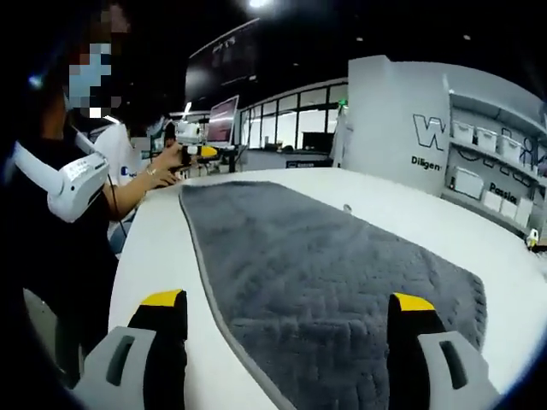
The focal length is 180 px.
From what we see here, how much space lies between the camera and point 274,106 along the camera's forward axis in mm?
5010

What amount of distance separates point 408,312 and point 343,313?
99 millimetres

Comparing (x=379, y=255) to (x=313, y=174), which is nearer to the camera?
(x=379, y=255)

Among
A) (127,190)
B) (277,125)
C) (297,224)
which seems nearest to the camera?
(297,224)

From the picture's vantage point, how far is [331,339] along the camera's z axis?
127mm

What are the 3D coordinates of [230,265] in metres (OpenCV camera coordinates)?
(-0.069, 0.069, 0.224)

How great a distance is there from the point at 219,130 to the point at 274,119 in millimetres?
5020

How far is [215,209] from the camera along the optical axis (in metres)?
0.400

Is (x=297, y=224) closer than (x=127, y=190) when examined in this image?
Yes

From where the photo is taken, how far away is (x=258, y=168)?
3030mm

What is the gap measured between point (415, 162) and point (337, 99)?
2298 millimetres

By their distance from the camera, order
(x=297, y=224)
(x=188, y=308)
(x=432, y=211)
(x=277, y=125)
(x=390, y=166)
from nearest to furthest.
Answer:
1. (x=188, y=308)
2. (x=297, y=224)
3. (x=432, y=211)
4. (x=390, y=166)
5. (x=277, y=125)

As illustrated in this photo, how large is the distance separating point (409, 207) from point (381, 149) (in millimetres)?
2348

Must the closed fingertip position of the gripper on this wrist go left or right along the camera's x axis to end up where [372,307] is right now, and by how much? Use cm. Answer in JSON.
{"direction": "right", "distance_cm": 8.4}

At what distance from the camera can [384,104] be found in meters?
2.078

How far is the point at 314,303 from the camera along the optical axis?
0.170 metres

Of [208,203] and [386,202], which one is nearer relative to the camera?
[208,203]

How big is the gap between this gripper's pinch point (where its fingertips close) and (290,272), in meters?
0.093

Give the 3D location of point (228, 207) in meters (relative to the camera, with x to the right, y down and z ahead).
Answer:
(-0.128, -0.011, 0.412)

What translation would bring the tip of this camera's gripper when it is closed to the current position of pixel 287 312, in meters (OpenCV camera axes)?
(-0.007, 0.042, 0.031)

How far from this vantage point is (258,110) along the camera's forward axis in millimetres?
5705

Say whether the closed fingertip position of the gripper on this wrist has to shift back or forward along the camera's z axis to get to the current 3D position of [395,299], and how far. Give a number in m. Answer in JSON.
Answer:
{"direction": "back", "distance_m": 0.041}

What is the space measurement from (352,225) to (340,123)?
8.693 feet

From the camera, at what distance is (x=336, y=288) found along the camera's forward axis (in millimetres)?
191

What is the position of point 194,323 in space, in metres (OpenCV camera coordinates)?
(-0.085, 0.106, 0.134)

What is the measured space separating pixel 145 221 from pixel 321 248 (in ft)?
1.228

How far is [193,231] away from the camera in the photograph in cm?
29.7
